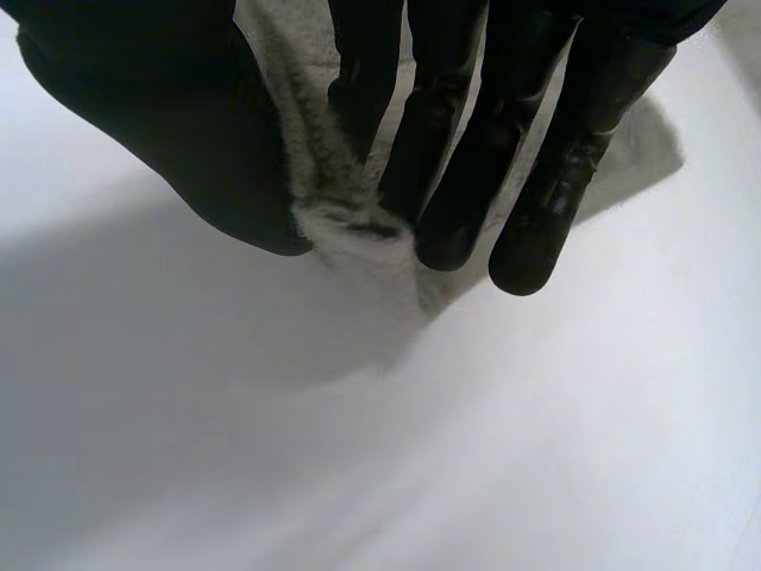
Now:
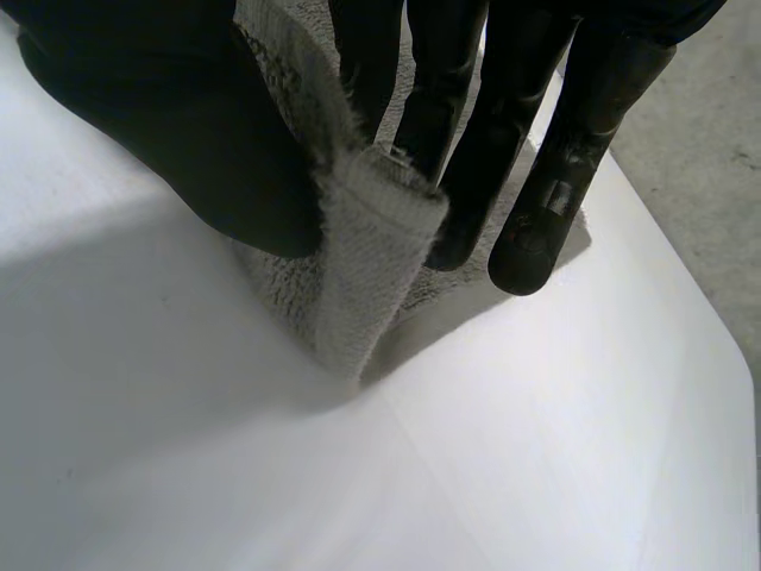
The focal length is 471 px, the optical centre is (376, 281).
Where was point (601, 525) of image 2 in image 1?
[713, 489]
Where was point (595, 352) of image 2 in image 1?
[728, 331]
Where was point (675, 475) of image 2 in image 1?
out of view
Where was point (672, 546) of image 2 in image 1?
out of view
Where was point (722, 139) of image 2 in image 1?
out of view
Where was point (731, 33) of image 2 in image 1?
out of view
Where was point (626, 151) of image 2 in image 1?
out of view
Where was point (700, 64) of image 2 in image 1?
out of view
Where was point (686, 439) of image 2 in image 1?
out of view
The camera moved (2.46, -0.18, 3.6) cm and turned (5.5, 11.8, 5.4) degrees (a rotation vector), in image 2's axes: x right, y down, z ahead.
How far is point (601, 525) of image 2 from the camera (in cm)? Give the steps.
In image 1: (713, 489)
Lens distortion: small
With the camera's turn undone = (713, 489) rotated by (-5.5, -11.8, -5.4) degrees = (612, 490)
Parallax in y = 490 - 525 = -35 px
Pixels from centre = 490 - 281 = 209 px
Depth = (focal length * move down - pixels from centre * move ahead) / parallax = (471 * (-0.18) - 209 * 3.6) / (-35) = (-84.78 - 752.4) / (-35) = -837.18 / (-35) = 23.9 cm
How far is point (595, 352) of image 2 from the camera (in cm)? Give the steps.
In image 1: (728, 331)
Lens distortion: small
With the camera's turn undone = (728, 331) rotated by (-5.5, -11.8, -5.4) degrees = (603, 343)
Parallax in y = 343 - 352 = -9 px, too small to triangulate
Estimated depth ≈ 30.6 cm
